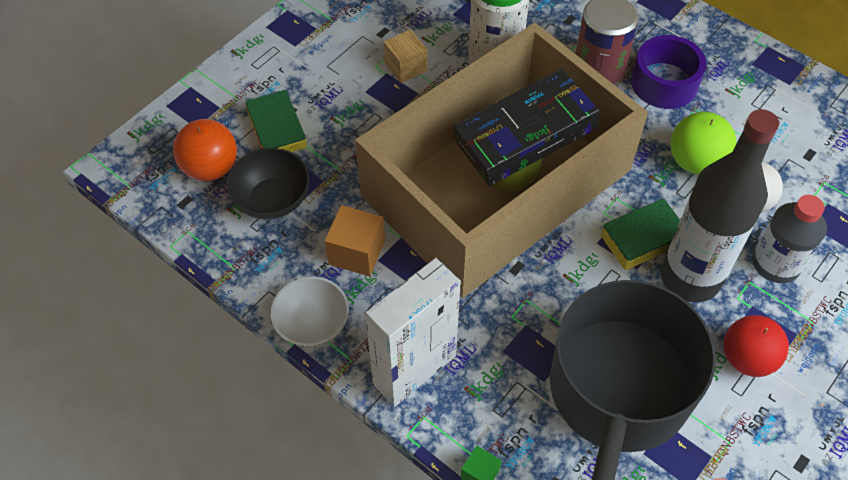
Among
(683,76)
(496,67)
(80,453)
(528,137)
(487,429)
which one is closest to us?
(487,429)

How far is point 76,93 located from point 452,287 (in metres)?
1.667

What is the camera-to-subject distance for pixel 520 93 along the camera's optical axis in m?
1.192

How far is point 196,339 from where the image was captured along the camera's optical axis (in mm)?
1983

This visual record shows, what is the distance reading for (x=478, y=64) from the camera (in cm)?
122.0

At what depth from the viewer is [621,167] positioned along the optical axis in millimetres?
1247

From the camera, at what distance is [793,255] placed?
1.131m

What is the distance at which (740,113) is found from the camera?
4.365 ft

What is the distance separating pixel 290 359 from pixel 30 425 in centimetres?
98.5

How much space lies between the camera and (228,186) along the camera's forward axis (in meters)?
1.219

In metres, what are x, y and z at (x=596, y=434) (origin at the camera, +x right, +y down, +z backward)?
(0.189, 0.213, -1.051)

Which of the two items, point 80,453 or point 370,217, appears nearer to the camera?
point 370,217

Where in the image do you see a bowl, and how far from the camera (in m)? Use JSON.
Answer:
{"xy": [268, 183], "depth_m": 1.264}

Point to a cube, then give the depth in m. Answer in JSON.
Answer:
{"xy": [405, 56], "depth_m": 1.329}

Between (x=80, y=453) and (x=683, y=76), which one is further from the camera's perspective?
(x=80, y=453)

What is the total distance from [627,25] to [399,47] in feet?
1.021

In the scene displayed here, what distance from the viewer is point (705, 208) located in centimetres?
102.7

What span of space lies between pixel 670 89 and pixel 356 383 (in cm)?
58.5

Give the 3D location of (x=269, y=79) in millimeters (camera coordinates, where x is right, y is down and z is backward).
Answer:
(-220, -228, -1366)
